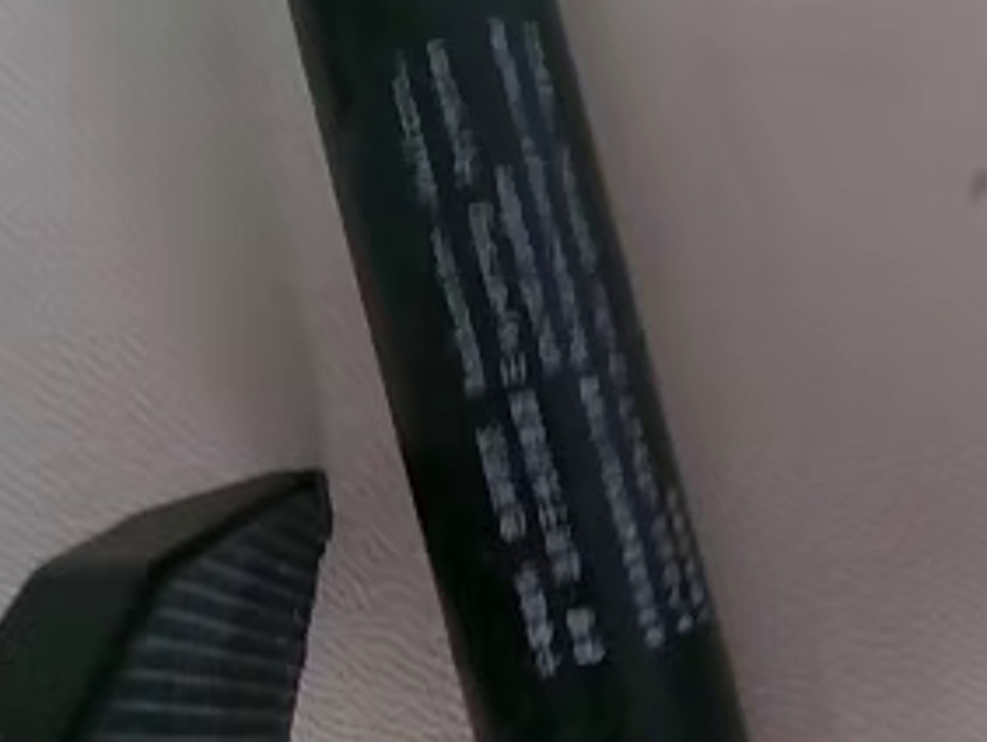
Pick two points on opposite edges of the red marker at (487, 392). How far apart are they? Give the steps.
Actual span ≈ 1.7 cm
Edges: (393, 416), (645, 354)
Apparent span = √((645 − 393)² + (416 − 354)²) = 260 px
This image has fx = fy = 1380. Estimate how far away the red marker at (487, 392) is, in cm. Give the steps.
Distance from the camera = focal length × actual span ÷ apparent span = 1380 × 1.7 ÷ 260 = 9.0 cm
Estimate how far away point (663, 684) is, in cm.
8.9
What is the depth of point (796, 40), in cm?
10.3
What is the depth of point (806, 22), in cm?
10.3
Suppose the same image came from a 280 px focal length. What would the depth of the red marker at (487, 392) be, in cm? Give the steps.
Distance from the camera = focal length × actual span ÷ apparent span = 280 × 1.7 ÷ 260 = 1.8 cm
